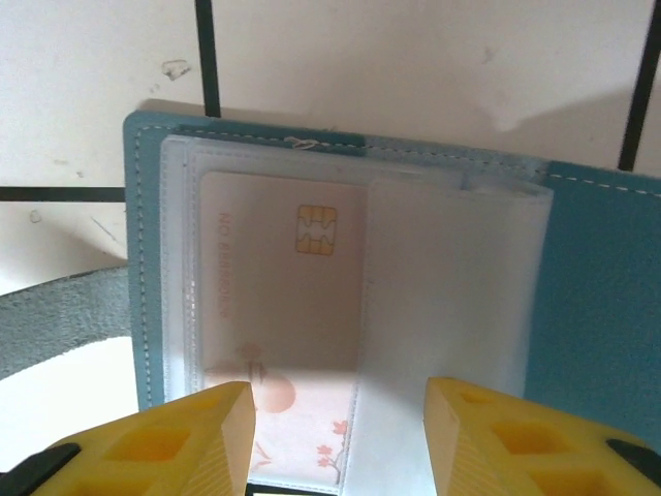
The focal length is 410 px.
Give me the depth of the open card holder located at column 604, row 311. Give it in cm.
Estimated at 10.6 centimetres.
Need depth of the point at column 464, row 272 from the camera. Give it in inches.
It's about 3.6 inches away.
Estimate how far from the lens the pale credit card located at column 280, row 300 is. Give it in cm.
Somewhere near 10.1 centimetres.
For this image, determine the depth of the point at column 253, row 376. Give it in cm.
Somewhere near 10.8 centimetres.
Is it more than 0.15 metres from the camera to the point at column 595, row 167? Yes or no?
no
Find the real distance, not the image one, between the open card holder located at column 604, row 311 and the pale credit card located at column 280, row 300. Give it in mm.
Straight line: 84 millimetres.
